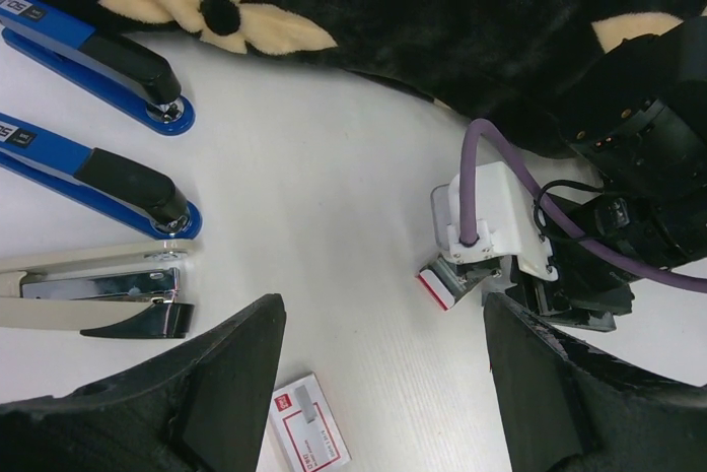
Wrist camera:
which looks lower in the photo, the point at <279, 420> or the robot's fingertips The point at <279, 420> is lower in the photo.
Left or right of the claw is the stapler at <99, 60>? left
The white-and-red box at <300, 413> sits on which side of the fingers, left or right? The answer is left.
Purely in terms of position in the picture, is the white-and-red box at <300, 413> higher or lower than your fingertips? In the picture, the white-and-red box at <300, 413> appears lower than the fingertips.
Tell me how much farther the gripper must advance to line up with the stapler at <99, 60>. 21 cm in the pointing direction.
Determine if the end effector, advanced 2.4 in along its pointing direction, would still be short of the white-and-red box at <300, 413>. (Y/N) N
